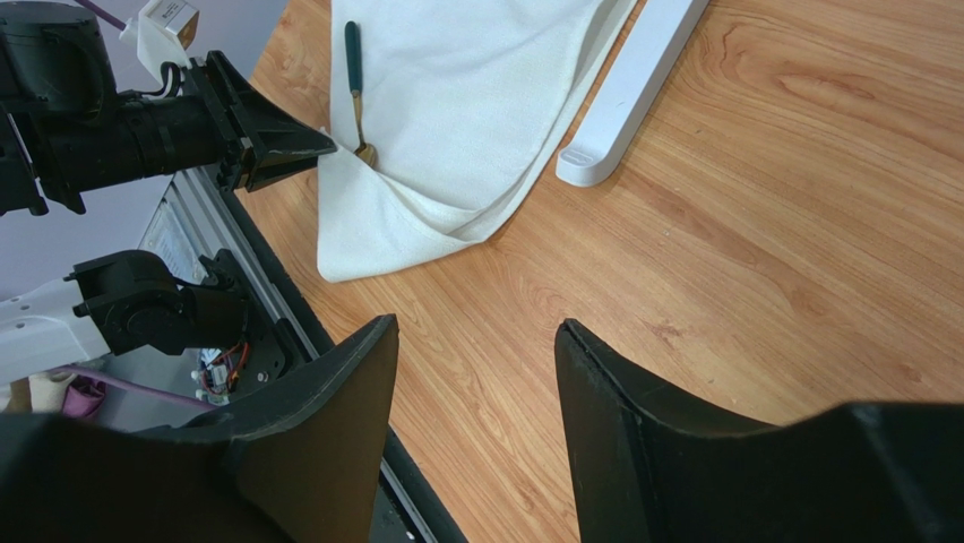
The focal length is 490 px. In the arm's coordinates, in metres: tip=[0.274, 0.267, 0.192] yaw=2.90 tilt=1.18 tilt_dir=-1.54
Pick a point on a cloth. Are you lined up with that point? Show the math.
Cloth: pixel (480, 68)
Where the gripper would land, going straight down: (642, 350)
Offset right in the image ≈ -0.109 m
Offset up in the image ≈ 0.231 m
Image right, in the arm's axes = (cos(yaw), sin(yaw)) = (cos(2.90), sin(2.90)) = (-0.971, 0.239)
Image up, in the arm's axes = (-sin(yaw), cos(yaw)) = (-0.239, -0.971)
Move = offset right · image right + offset up · image up = -0.109 · (-0.971, 0.239) + 0.231 · (-0.239, -0.971) = (0.051, -0.250) m
Target = tip + move = (0.274, 0.267) + (0.051, -0.250) = (0.325, 0.017) m
Distance to move = √(0.051² + (-0.250)²) = 0.255 m
Lined up (within 0.02 m)? 0.255 ≥ 0.02, so no
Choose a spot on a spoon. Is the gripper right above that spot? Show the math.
Spoon: pixel (366, 153)
Where the gripper would land, going straight down: (642, 350)
Offset right in the image ≈ -0.239 m
Offset up in the image ≈ 0.191 m
Image right, in the arm's axes = (cos(yaw), sin(yaw)) = (cos(2.90), sin(2.90)) = (-0.971, 0.239)
Image up, in the arm's axes = (-sin(yaw), cos(yaw)) = (-0.239, -0.971)
Move = offset right · image right + offset up · image up = -0.239 · (-0.971, 0.239) + 0.191 · (-0.239, -0.971) = (0.186, -0.243) m
Target = tip + move = (0.274, 0.267) + (0.186, -0.243) = (0.460, 0.024) m
Distance to move = √(0.186² + (-0.243)²) = 0.306 m
Lined up (within 0.02 m)? 0.306 ≥ 0.02, so no
